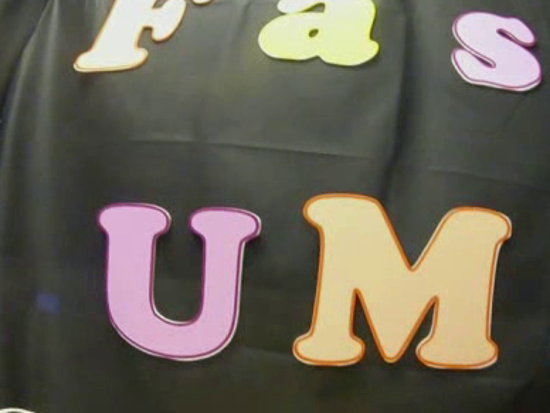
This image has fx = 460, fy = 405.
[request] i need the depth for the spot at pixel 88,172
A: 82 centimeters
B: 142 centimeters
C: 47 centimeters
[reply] A
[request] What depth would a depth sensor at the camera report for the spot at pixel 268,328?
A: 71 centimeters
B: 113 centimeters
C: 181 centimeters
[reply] A
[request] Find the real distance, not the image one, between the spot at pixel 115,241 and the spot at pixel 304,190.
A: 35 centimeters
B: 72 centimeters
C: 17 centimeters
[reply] A
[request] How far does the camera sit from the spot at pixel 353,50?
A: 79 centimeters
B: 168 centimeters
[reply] A
